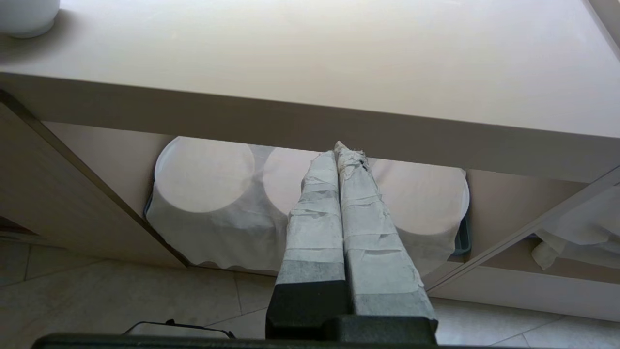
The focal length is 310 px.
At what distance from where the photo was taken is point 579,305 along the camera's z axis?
3.317 feet

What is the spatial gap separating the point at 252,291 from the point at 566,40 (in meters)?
1.050

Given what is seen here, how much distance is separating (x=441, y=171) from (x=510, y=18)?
0.402 metres

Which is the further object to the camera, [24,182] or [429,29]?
[24,182]

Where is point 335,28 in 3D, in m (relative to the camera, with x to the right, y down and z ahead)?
(0.030, -0.195, 0.407)

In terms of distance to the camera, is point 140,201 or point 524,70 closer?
point 524,70

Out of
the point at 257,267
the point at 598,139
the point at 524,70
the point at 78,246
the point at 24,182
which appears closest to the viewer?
the point at 598,139

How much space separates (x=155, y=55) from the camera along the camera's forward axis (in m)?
0.363

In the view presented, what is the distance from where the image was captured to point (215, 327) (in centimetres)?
102.7

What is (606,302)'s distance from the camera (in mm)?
959

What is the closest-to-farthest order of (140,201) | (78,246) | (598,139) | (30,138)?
(598,139) → (30,138) → (140,201) → (78,246)

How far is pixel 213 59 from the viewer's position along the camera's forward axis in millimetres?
364

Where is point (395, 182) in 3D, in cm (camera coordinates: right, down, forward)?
(20.6, 1.5, 77.4)

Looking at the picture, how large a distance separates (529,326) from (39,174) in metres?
1.485

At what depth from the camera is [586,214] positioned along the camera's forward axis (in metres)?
0.592

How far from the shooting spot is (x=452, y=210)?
727mm

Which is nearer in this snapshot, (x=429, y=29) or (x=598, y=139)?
(x=598, y=139)

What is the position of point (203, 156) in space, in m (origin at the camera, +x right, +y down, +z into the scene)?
(-0.281, -0.053, 0.803)

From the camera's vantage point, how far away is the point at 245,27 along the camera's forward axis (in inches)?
15.66

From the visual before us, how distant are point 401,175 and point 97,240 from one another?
0.894 meters

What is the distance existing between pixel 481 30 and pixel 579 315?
1.244 m

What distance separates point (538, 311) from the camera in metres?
1.130

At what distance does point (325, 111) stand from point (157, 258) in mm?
902
